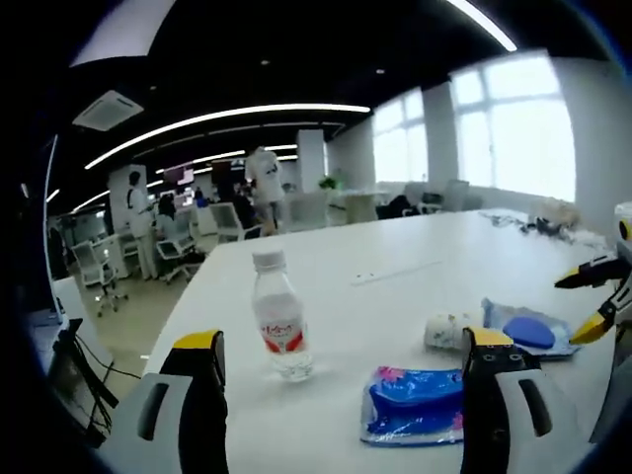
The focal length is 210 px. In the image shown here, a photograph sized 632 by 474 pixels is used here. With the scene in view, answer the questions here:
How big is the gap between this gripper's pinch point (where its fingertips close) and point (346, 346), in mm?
203

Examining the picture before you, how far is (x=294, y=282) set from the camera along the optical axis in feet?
1.684

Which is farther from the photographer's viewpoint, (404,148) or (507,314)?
(404,148)

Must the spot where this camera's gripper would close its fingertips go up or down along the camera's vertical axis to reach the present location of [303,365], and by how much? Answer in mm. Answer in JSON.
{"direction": "down", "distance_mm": 99}

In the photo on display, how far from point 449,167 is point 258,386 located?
10.640 ft

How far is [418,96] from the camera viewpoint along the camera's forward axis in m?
2.736

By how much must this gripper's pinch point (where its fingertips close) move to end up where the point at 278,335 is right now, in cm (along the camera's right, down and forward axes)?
(-5.7, 4.5, 7.2)

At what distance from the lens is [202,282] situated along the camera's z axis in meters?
0.515

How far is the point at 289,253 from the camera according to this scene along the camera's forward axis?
0.734 metres

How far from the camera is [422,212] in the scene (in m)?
2.494

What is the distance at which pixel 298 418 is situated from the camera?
173 millimetres

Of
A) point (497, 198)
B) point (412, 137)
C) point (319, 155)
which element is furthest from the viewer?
point (319, 155)

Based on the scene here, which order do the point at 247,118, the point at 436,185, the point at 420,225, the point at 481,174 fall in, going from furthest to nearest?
the point at 247,118, the point at 436,185, the point at 481,174, the point at 420,225

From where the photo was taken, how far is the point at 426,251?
2.169 feet

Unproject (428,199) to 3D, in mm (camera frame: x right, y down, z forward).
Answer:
(1235, -585, 2629)

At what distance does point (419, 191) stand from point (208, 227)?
436.5 cm

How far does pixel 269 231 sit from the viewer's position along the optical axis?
7.705 ft

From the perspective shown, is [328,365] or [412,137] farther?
[412,137]

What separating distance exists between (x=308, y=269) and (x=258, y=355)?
333mm

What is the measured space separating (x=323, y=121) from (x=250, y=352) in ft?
18.444

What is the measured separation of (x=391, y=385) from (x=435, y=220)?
107.2cm

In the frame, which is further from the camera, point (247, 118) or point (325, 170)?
point (325, 170)

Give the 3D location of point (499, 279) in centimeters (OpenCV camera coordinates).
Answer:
(41.5, 9.5, 41.4)

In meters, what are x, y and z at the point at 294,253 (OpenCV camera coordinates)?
(-0.149, 0.036, 0.730)

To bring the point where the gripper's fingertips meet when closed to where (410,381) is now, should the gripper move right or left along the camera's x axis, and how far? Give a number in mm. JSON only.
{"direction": "right", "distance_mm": 90}

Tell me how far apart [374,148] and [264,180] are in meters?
3.112

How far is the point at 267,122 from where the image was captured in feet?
14.157
